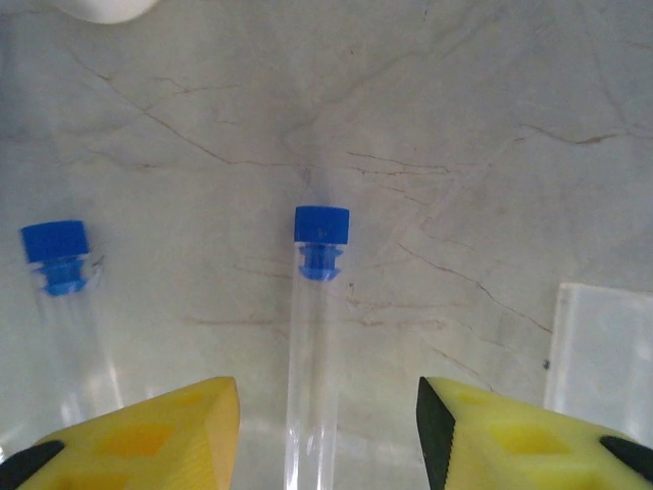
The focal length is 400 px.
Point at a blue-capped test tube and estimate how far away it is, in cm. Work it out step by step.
Pixel: (320, 227)
Opposite edges: (290, 347), (340, 349)
Apparent span = sqrt((340 - 290)^2 + (349 - 347)^2) = 50 px
Physical span: about 1.5 cm
Depth = focal length * physical span / apparent span = 400 * 1.5 / 50 = 12.0 cm
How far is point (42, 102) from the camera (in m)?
0.121
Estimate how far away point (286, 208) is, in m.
0.122
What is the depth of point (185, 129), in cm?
12.1
